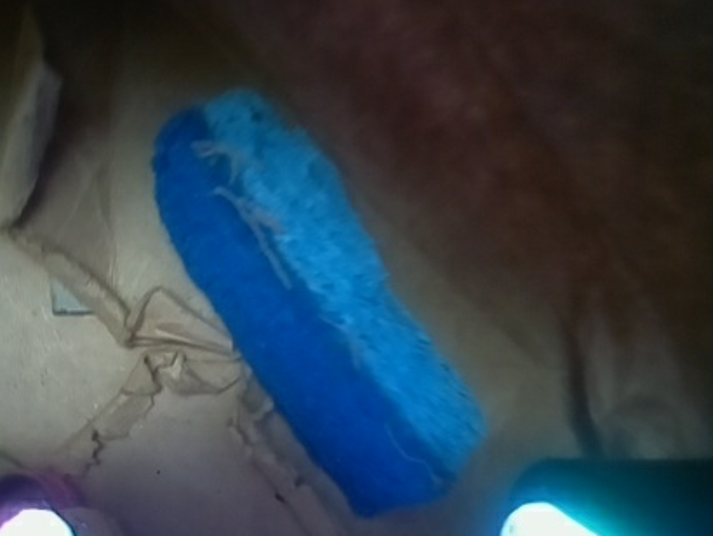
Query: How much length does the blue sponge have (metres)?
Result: About 0.069 m.
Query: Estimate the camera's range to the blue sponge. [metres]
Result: About 0.086 m.
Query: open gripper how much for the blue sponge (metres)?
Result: About 0.027 m.
